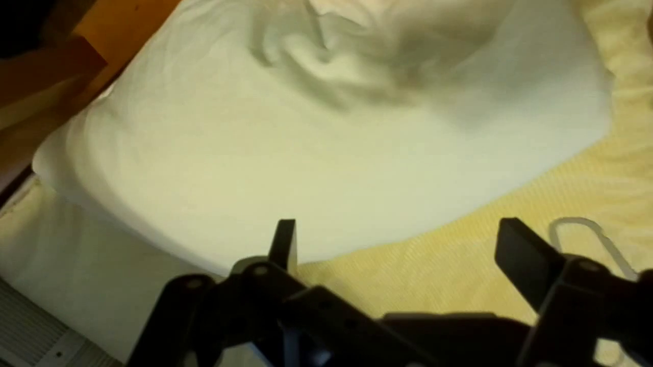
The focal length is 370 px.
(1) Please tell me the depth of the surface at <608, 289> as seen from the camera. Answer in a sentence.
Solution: Measured from the camera, the surface at <608, 289> is 10.9 centimetres away.
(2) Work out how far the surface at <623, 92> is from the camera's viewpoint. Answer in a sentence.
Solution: Looking through the camera, the surface at <623, 92> is about 45.5 centimetres away.
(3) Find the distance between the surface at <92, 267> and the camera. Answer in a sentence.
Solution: The distance between the lens and the surface at <92, 267> is 90.1 centimetres.
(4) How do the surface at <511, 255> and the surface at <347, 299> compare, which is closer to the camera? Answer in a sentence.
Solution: Between the surface at <511, 255> and the surface at <347, 299>, the lens is nearest to the surface at <511, 255>.
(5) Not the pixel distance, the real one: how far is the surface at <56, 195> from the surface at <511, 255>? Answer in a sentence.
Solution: A string stretched from the surface at <56, 195> to the surface at <511, 255> would measure 88.9 centimetres.
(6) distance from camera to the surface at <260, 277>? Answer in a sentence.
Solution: From the viewpoint of this photo, the surface at <260, 277> is 11.2 centimetres away.
